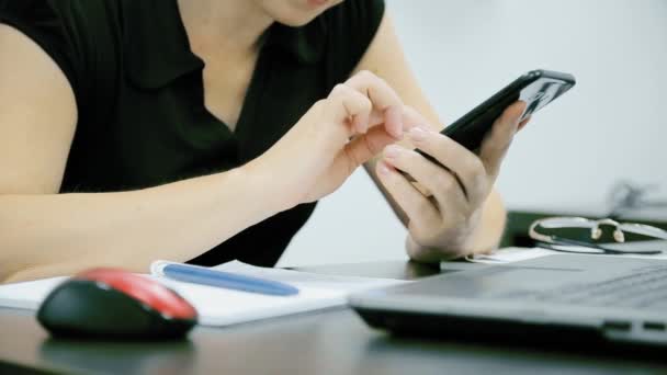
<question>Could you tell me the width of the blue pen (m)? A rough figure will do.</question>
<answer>0.01 m.</answer>
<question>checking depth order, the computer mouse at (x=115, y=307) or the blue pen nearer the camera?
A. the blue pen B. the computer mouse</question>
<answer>B</answer>
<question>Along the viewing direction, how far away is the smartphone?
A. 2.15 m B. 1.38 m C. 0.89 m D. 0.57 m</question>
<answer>C</answer>
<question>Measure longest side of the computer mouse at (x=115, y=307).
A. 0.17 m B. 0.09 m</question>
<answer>B</answer>
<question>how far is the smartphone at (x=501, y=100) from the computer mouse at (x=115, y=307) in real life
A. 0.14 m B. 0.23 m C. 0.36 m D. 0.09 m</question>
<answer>C</answer>
